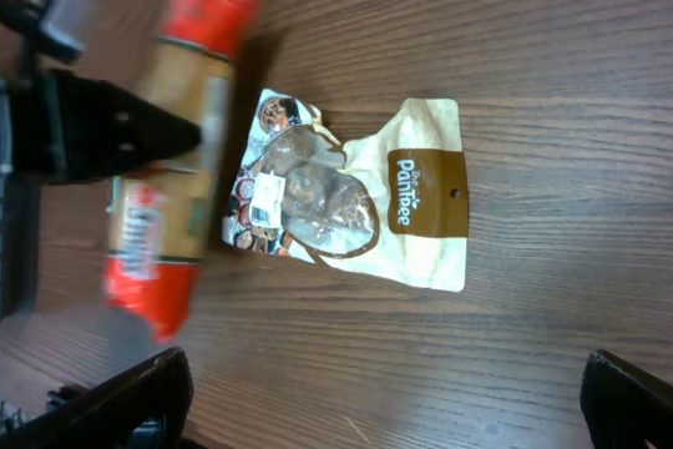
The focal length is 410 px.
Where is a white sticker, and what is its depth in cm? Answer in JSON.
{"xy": [266, 193], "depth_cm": 36.2}
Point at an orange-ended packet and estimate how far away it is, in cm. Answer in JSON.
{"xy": [151, 237], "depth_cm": 33.6}
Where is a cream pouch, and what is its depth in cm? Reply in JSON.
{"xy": [426, 125], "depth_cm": 31.6}
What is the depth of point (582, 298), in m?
0.291
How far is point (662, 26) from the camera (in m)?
0.273
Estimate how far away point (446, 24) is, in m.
0.333
